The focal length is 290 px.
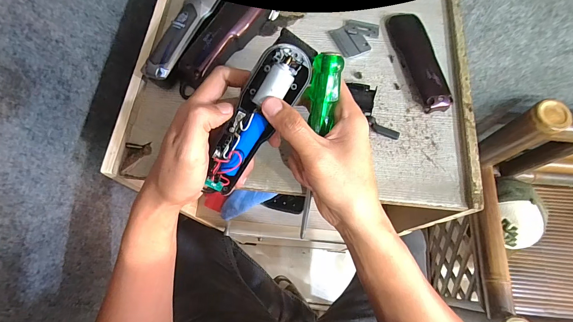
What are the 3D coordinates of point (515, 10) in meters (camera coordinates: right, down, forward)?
(0.360, -0.237, 0.462)

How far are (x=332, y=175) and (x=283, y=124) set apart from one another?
0.06m

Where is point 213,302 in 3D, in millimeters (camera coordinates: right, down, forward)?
(-144, 277, 577)

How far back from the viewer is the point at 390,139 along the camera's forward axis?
0.33 m

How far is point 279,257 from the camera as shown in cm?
116.2

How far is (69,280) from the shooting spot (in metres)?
0.41

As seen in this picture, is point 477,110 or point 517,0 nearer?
point 517,0

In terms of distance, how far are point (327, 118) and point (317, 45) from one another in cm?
15.3

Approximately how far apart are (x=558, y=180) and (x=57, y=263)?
1244 mm

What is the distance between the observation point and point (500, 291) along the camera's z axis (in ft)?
2.31

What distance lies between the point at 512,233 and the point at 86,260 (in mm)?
961

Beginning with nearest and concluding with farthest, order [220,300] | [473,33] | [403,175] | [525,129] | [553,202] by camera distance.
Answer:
[403,175], [473,33], [220,300], [525,129], [553,202]

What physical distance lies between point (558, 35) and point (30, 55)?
769mm

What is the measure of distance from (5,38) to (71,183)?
18.5 centimetres

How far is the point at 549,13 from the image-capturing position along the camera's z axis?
0.46 meters

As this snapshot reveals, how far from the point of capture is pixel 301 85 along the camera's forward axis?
0.26m

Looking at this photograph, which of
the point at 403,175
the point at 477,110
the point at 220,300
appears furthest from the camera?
the point at 477,110

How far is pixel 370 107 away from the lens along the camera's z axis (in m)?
0.34

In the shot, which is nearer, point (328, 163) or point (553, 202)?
point (328, 163)

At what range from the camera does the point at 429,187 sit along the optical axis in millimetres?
313

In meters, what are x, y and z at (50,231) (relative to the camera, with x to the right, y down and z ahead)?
(-0.300, 0.090, 0.373)

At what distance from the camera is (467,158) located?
1.039ft

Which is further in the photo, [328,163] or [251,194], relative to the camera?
[251,194]
